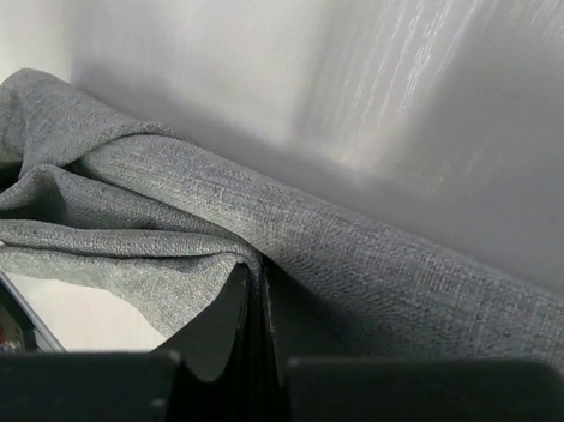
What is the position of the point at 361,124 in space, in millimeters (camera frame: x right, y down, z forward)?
(19, -20, 111)

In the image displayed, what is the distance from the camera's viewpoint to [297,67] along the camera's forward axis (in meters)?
0.117

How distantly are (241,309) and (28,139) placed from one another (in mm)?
114

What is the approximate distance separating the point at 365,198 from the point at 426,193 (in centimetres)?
1.6

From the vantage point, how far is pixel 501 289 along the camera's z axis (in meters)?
0.095

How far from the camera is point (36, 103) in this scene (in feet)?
0.539

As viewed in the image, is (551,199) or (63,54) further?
(63,54)

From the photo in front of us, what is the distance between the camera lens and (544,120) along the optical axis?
0.086 m

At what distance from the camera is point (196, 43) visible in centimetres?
13.7

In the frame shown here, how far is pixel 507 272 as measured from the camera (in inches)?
4.00

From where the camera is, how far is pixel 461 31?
0.293 feet

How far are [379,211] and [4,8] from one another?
200 millimetres

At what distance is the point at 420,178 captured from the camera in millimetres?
106

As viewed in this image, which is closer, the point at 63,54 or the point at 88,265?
the point at 88,265

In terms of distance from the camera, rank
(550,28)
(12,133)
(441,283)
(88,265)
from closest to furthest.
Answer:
(550,28), (441,283), (88,265), (12,133)

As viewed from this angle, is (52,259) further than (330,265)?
Yes

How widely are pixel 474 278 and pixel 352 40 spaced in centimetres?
5.7

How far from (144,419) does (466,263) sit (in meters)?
0.081

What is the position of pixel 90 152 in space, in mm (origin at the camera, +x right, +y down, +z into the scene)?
(-63, -19, 153)

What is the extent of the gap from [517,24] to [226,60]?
2.97 inches

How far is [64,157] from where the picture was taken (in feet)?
0.508

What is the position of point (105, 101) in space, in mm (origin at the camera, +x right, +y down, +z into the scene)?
(-70, -43, 182)

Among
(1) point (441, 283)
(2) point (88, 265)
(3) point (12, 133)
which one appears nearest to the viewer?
(1) point (441, 283)
